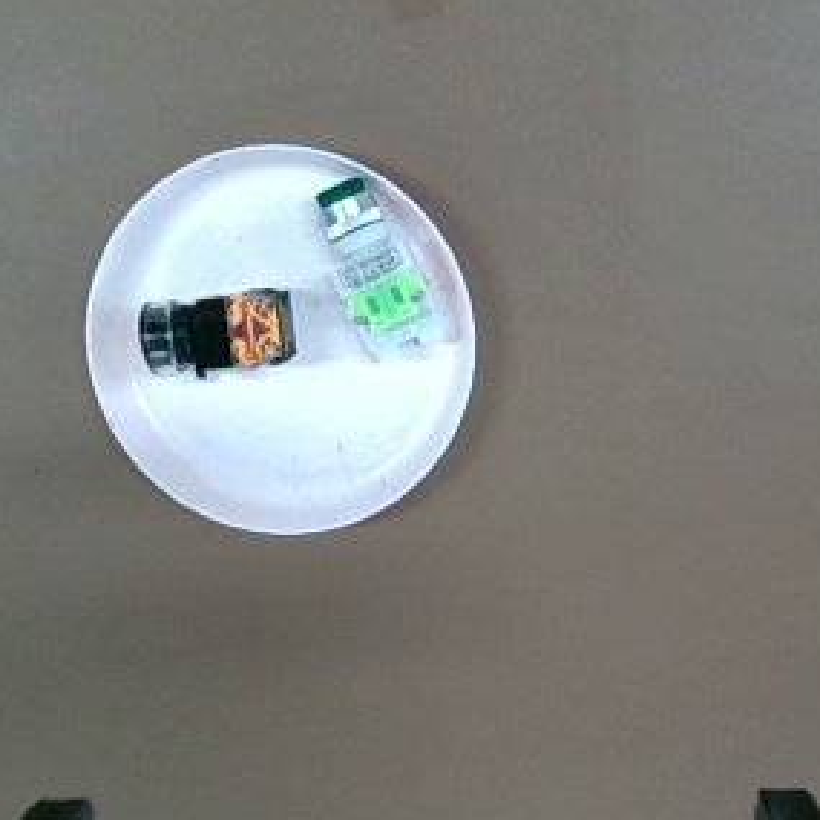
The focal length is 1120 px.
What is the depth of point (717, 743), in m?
0.569
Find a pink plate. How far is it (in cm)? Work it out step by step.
Location: (280, 487)
Edge pixels: (84, 339), (476, 339)
Apparent size = 476 - 84 = 392 px
Physical size ≈ 18.7 cm
Distance from the camera = focal length · physical size / apparent size = 1120 · 18.7 / 392 = 53.4 cm
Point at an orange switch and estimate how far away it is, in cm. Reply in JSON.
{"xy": [228, 329], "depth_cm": 51.4}
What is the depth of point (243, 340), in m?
0.515
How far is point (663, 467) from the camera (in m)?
0.547
